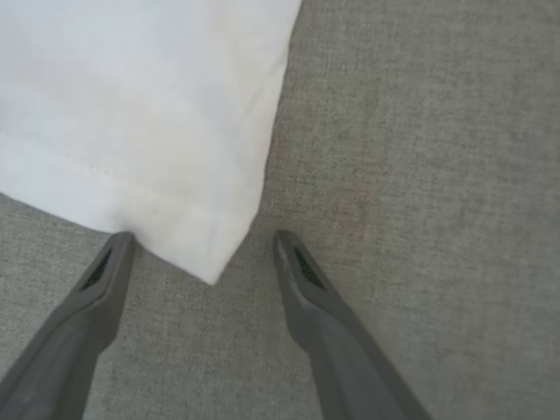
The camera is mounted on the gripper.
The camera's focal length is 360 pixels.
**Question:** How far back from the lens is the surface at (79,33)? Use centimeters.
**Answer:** about 9.1 cm

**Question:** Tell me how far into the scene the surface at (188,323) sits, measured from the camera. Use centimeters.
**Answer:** about 9.4 cm

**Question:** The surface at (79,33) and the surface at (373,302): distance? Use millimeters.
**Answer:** about 108 mm

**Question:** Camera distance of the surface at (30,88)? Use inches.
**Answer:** about 3.5 in

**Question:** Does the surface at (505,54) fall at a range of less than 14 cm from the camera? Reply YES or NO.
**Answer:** YES

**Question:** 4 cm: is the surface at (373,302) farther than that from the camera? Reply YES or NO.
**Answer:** YES

